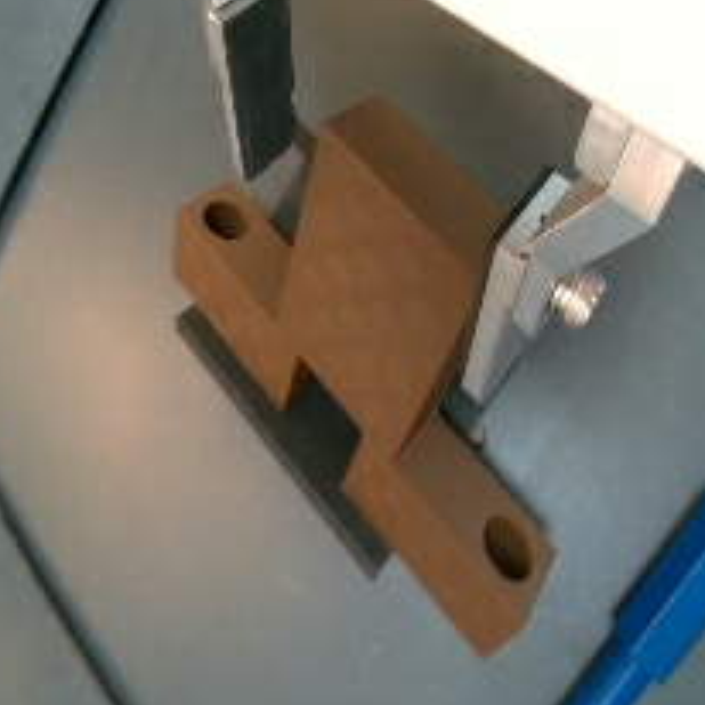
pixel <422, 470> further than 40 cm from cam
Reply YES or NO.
NO
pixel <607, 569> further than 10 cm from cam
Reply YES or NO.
YES
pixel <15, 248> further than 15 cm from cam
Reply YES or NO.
YES
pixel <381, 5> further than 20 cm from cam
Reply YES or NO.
YES
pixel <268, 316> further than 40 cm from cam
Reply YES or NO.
NO
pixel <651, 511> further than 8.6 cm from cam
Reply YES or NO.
YES
